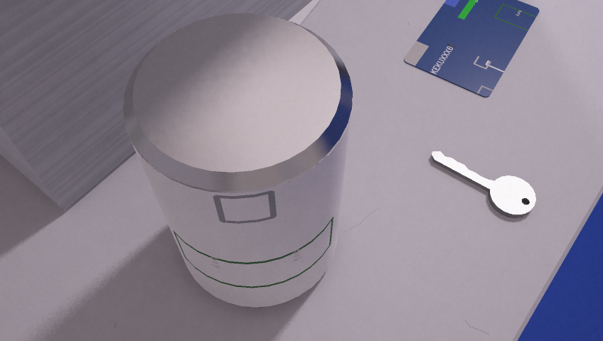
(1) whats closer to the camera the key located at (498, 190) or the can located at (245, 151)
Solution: the can
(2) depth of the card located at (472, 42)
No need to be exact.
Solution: 340 mm
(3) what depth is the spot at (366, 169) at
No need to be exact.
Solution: 292 mm
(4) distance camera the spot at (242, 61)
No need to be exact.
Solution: 184 mm
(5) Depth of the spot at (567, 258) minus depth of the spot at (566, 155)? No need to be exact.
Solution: 826 mm
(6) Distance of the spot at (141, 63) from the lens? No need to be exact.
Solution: 186 mm
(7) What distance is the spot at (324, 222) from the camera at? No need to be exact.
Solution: 208 mm
